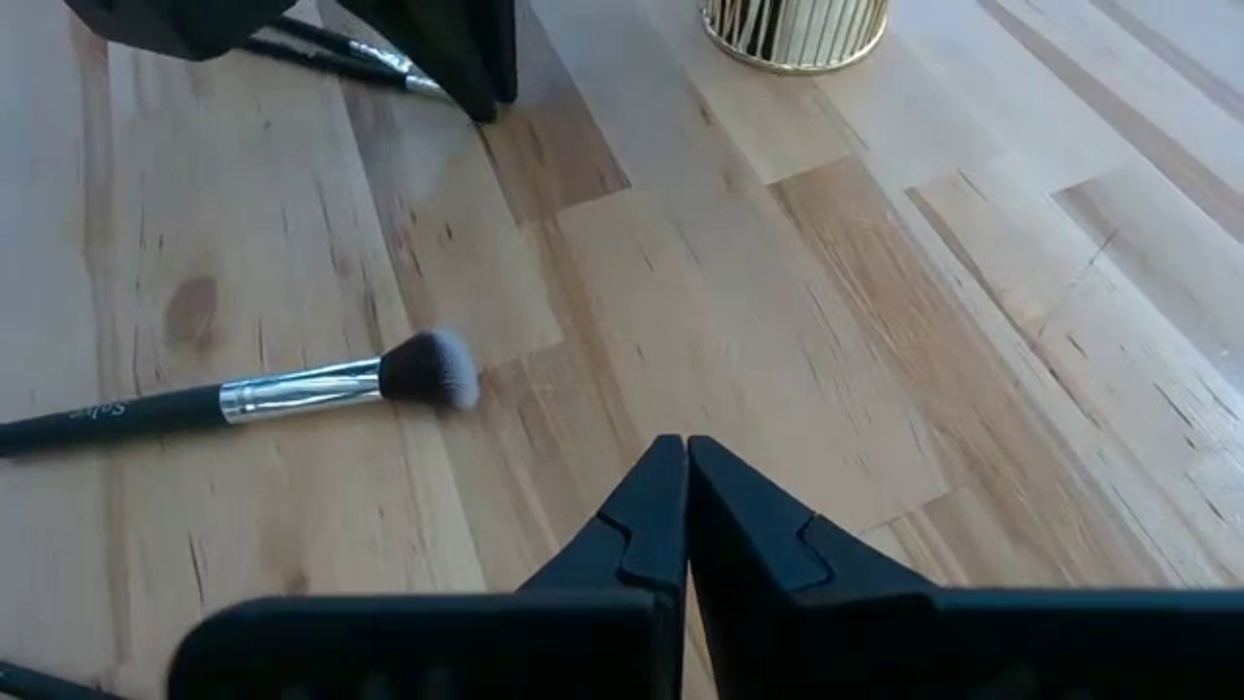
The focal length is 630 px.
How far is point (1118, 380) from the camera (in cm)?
18.7
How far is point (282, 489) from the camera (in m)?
0.175
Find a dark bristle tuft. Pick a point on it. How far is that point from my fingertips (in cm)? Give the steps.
Where the fingertips would meet: at (698, 459), depth ≈ 10.9 cm
Dark bristle tuft: at (424, 366), depth ≈ 18.0 cm
Ahead = object depth − fingertip depth = 18.0 − 10.9 = 7.1 cm
Right of the fingertips ≈ -7.1 cm
Down from the fingertips ≈ -1.4 cm
Straight-line distance = √(ahead² + right² + down²) = √(7.1² + (-7.1)² + (-1.4)²) = 10.1 cm
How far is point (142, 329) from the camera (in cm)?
20.0
